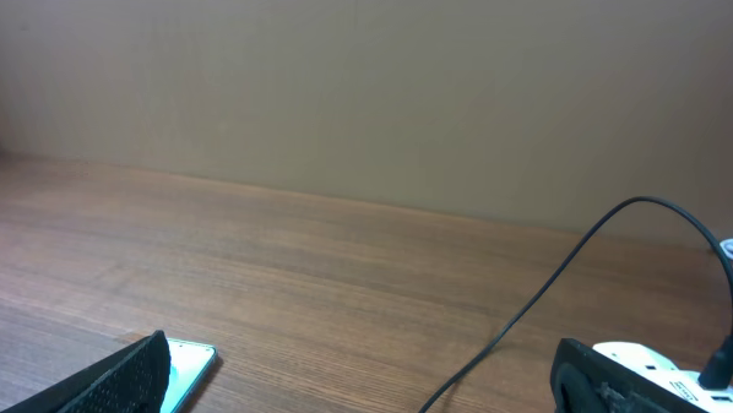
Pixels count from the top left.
the depth at the spot at (392, 168)? Use centimeters. Return JSON.
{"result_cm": 63.2}
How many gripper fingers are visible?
Two
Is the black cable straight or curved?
Curved
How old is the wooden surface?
Can't tell from the photo
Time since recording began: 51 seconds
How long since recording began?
51 seconds
The spot at (190, 363) — depth? Use centimeters. Return JSON.
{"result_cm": 31.8}
Estimate how far from the lens the spot at (640, 151) is. Use centimeters. Return JSON.
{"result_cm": 52.4}
